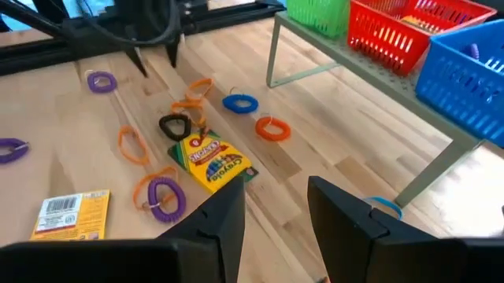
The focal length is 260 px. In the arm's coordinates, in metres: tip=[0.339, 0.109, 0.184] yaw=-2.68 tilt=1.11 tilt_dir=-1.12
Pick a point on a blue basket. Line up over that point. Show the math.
Blue basket: pixel (461, 81)
Spot straight below the gripper: below the picture
Gap right in the picture ≈ 0.169 m
Gap up in the picture ≈ 0.129 m
Picture right, in the arm's axes = (cos(yaw), sin(yaw)) = (cos(-2.68), sin(-2.68)) = (-0.895, -0.445)
Picture up, in the arm's axes = (-sin(yaw), cos(yaw)) = (0.445, -0.895)
Move = gap right · picture right + gap up · picture up = 0.169 · (-0.895, -0.445) + 0.129 · (0.445, -0.895) = (-0.094, -0.191) m
Goal = tip + move = (0.339, 0.109) + (-0.094, -0.191) = (0.245, -0.082) m
Length of the move = √((-0.094)² + (-0.191)²) = 0.213 m
Already lined up (within 0.02 m)? 0.213 ≥ 0.02, so no
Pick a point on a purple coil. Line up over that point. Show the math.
Purple coil: pixel (165, 217)
Spot straight below the gripper: below the picture
Gap right in the picture ≈ -0.115 m
Gap up in the picture ≈ 0.075 m
Picture right, in the arm's axes = (cos(yaw), sin(yaw)) = (cos(-2.68), sin(-2.68)) = (-0.895, -0.445)
Picture up, in the arm's axes = (-sin(yaw), cos(yaw)) = (0.445, -0.895)
Move = gap right · picture right + gap up · picture up = -0.115 · (-0.895, -0.445) + 0.075 · (0.445, -0.895) = (0.136, -0.016) m
Goal = tip + move = (0.339, 0.109) + (0.136, -0.016) = (0.475, 0.093) m
Length of the move = √(0.136² + (-0.016)²) = 0.137 m
Already lined up (within 0.02 m)? 0.137 ≥ 0.02, so no
